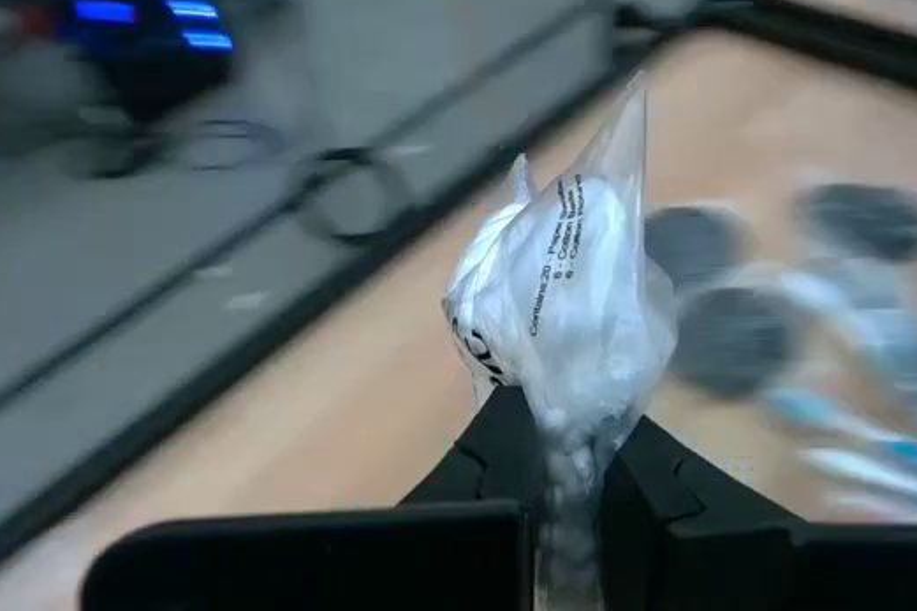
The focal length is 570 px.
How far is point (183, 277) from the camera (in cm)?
169.5
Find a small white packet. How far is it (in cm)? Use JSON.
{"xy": [567, 294], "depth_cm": 9.7}
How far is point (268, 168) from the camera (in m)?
1.96
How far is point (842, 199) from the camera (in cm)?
45.6
